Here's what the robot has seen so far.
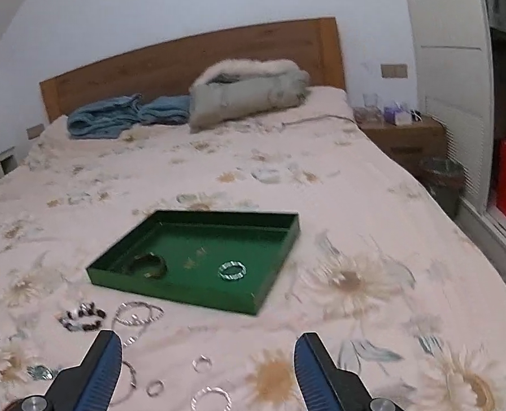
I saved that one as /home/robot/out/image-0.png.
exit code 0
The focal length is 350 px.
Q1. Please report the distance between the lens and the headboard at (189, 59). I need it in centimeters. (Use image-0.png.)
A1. Roughly 185.3 cm

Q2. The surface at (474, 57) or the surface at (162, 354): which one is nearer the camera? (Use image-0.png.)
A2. The surface at (162, 354)

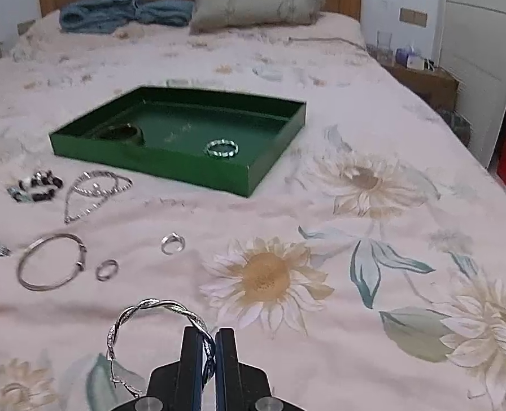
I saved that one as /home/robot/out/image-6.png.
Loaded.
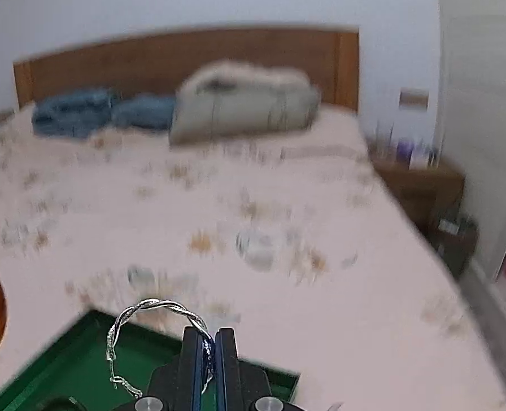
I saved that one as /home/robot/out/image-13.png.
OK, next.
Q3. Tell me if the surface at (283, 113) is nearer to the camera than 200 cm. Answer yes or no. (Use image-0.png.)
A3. Yes

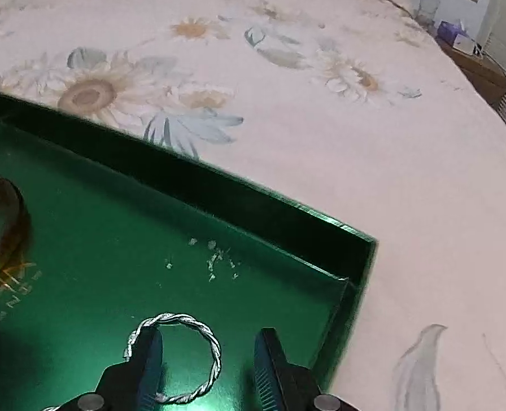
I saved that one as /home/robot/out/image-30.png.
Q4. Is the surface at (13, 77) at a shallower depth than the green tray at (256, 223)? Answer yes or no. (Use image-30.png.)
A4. No

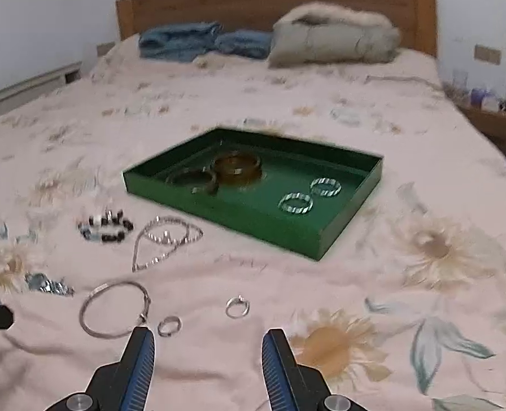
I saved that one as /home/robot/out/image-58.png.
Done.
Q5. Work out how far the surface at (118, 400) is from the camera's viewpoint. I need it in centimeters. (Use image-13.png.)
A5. Roughly 32.6 cm

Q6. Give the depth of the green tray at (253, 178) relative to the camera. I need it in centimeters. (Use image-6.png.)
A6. Roughly 34.5 cm

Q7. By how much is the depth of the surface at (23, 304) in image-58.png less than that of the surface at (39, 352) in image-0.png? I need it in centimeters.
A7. 9.7 cm

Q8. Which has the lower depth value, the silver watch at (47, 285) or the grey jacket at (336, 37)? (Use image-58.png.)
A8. The silver watch

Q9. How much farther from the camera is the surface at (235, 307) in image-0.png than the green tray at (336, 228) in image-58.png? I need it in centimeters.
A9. 7.5 cm

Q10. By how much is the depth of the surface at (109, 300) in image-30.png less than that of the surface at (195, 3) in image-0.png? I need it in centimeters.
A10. 160.8 cm

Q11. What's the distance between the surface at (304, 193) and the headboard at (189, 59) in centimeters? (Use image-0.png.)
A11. Roughly 144.0 cm

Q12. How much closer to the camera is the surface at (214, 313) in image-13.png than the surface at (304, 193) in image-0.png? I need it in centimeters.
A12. 28.7 cm

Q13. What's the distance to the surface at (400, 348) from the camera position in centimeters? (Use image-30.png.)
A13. Roughly 14.3 cm

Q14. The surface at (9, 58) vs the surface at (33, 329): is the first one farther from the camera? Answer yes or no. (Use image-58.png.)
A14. Yes

